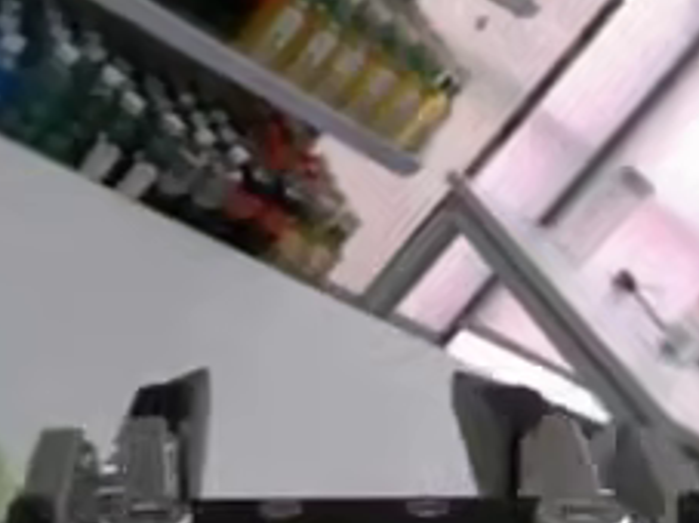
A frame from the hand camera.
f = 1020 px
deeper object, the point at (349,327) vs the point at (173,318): The point at (349,327)
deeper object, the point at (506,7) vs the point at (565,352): The point at (506,7)
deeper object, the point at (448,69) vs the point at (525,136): The point at (525,136)
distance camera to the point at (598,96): 2.87m
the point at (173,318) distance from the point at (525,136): 2.40m
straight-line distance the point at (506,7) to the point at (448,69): 0.16m
